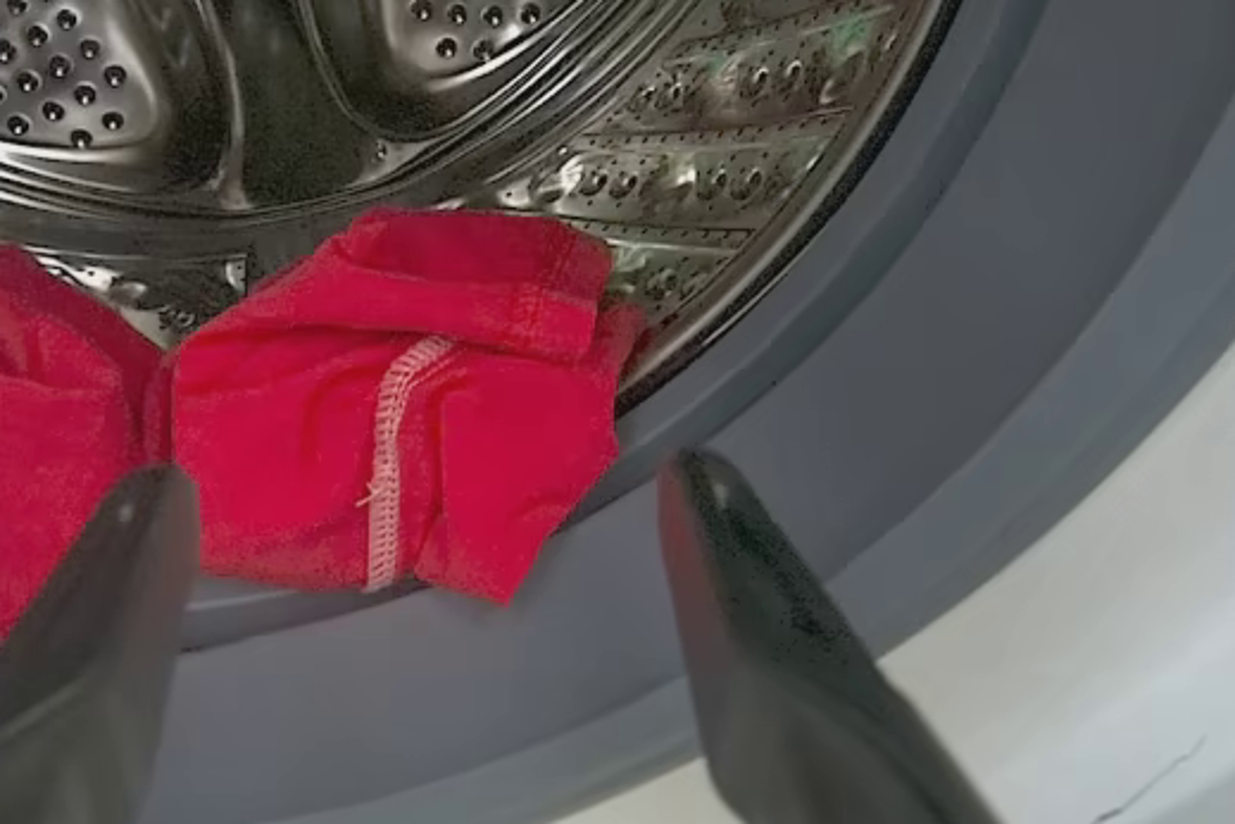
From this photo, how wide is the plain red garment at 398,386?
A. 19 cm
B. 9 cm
B.
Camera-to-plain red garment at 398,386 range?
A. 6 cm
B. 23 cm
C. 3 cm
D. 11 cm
B.
